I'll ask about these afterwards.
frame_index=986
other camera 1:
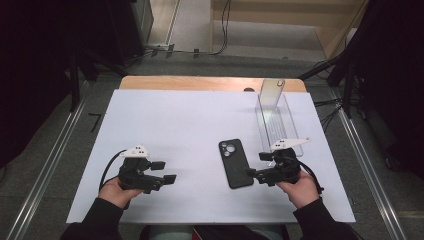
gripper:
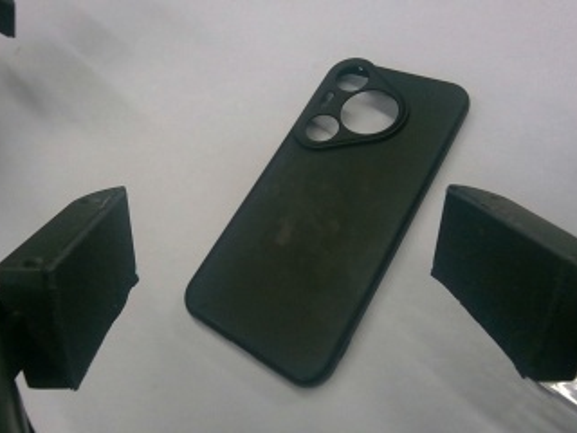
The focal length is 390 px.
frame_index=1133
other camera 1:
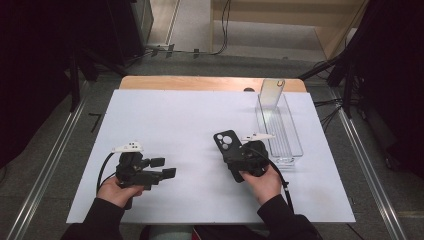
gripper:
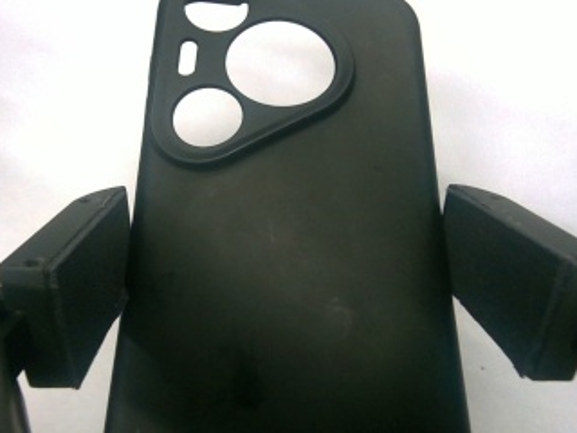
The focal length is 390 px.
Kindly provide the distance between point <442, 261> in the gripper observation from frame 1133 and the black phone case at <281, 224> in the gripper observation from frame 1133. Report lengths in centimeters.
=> 3.8 cm
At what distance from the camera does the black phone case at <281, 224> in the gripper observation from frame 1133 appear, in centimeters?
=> 9.0 cm
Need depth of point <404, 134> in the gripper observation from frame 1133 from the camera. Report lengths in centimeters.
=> 9.8 cm
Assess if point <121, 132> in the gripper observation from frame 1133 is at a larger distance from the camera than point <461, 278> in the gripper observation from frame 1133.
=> Yes
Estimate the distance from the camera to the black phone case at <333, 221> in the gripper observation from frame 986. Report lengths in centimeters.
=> 18.0 cm
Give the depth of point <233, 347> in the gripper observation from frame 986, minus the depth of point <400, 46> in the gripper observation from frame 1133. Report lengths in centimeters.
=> 6.7 cm
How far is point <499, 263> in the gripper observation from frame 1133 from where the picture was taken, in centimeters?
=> 8.0 cm
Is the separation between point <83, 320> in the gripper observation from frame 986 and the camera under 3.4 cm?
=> No
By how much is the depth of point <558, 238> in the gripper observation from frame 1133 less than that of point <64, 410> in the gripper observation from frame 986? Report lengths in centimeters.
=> 10.4 cm
